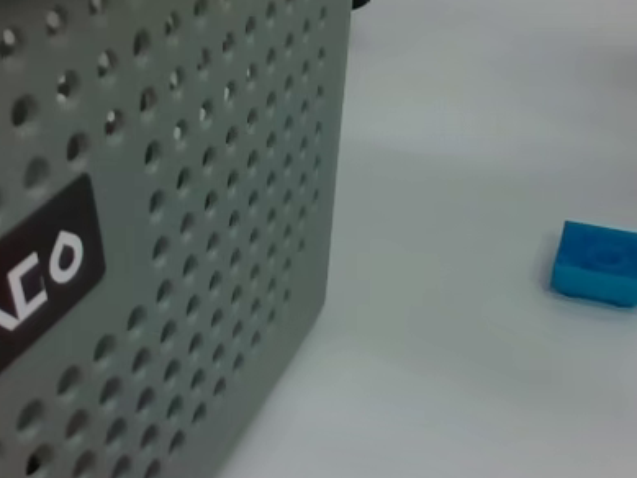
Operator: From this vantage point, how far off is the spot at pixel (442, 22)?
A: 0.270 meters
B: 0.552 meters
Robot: B
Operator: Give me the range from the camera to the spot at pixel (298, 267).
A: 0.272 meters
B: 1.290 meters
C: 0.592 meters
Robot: A
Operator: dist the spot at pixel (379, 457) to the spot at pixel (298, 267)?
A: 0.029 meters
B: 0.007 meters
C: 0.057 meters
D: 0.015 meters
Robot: C
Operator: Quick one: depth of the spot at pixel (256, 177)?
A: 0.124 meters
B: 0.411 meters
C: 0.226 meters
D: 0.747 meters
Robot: C
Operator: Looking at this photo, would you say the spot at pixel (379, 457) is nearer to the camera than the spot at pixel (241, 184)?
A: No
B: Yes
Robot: A
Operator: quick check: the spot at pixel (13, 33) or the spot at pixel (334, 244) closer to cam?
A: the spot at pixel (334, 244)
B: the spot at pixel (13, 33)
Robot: B
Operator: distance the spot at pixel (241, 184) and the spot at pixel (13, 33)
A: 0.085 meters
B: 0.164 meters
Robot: A
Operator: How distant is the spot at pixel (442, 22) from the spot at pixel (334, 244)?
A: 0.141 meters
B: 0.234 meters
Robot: B
